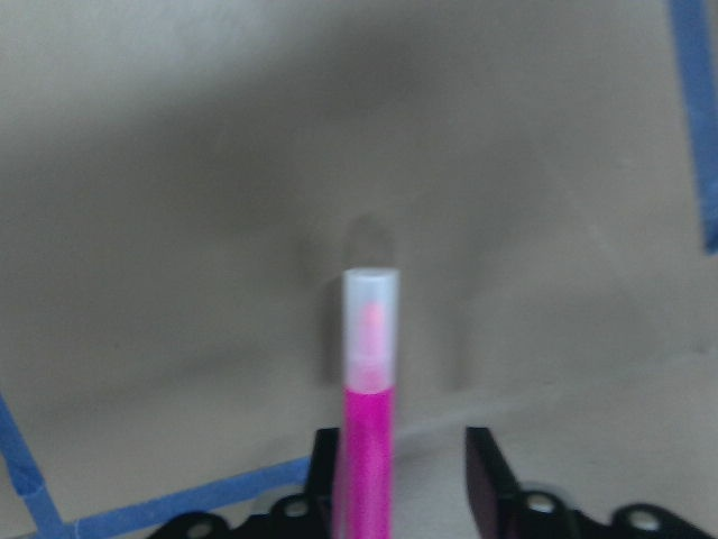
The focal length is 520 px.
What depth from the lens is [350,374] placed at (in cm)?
15.7

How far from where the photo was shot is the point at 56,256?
0.542ft

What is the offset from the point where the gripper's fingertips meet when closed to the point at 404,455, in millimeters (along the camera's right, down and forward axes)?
(2, 5, 18)

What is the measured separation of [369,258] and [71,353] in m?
0.10

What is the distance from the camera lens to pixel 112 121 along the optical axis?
155 millimetres

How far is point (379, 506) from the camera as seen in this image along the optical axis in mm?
162

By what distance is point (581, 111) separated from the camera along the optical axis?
151 millimetres

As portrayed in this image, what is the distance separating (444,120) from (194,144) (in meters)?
0.07

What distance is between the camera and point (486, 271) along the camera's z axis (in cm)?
16.3

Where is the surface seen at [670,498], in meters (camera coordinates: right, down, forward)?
(0.107, 0.078, 0.179)

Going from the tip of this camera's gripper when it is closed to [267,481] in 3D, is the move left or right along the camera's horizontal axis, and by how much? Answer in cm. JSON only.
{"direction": "left", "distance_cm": 4.5}

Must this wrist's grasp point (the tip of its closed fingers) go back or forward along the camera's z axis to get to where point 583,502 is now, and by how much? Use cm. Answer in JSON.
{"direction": "forward", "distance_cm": 2.0}

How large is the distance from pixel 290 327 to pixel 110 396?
67mm

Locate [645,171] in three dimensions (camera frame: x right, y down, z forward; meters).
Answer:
(0.084, -0.030, 0.155)

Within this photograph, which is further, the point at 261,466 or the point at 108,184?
the point at 261,466

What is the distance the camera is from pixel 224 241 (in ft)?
0.53

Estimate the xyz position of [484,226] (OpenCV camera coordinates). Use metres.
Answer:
(0.037, -0.014, 0.159)

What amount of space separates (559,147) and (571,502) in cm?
12.1

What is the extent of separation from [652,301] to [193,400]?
0.15m

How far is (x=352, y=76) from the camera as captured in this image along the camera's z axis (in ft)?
0.49

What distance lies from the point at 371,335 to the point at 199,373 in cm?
6.2

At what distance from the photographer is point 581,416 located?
173mm

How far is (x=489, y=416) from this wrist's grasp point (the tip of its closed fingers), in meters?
0.03

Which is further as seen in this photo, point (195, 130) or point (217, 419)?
point (217, 419)
